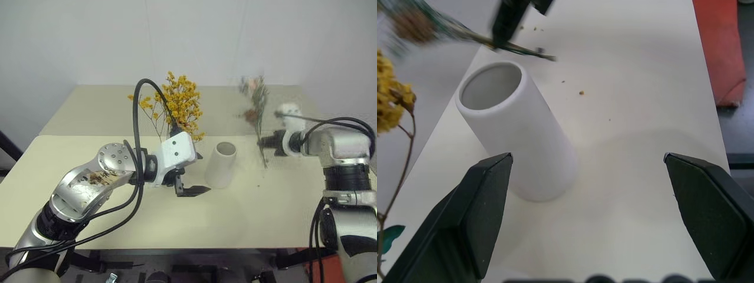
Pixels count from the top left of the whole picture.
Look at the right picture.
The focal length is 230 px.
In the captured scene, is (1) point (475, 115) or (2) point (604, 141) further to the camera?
(2) point (604, 141)

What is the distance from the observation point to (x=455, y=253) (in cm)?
6.1

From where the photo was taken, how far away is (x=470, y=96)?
0.178 meters

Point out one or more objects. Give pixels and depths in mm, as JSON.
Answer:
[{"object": "vase", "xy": [516, 126], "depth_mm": 172}]

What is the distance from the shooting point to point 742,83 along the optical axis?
0.999 m

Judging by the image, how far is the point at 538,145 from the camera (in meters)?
0.197

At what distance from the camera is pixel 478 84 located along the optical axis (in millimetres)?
183

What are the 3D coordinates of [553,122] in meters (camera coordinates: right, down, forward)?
(-0.011, -0.018, 0.210)

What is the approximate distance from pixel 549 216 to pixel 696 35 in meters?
0.342

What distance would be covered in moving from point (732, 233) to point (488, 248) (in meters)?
0.071

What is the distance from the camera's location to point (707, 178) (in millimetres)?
73

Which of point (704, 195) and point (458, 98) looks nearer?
point (704, 195)

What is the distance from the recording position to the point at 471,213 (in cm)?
6.2

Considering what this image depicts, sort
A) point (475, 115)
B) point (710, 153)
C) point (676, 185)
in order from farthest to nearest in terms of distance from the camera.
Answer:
point (710, 153) > point (475, 115) > point (676, 185)

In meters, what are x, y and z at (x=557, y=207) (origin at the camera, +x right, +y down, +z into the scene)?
(-0.008, 0.072, 0.255)

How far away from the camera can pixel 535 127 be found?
0.607ft

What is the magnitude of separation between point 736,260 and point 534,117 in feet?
0.482

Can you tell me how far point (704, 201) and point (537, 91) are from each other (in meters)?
0.143
